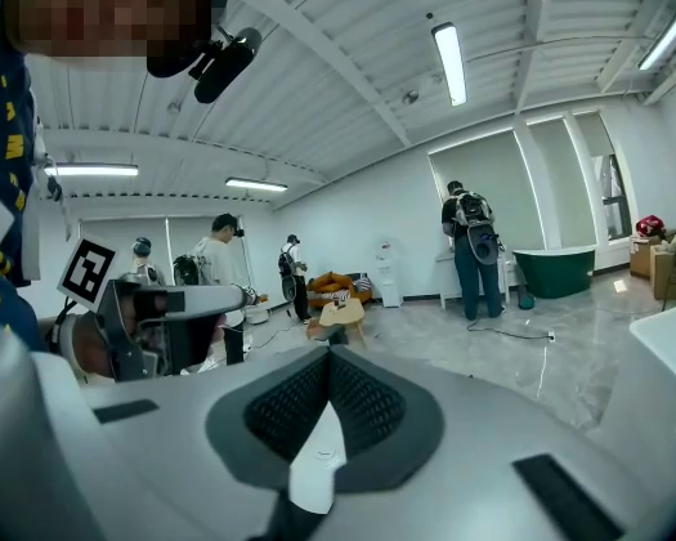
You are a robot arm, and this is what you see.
depth to pixel (362, 260) ... 4.04 meters
depth to pixel (294, 296) ... 3.65 meters
depth to pixel (156, 175) ... 2.21 meters
depth to pixel (491, 326) ... 1.91 meters
depth to pixel (334, 195) ... 4.12 meters
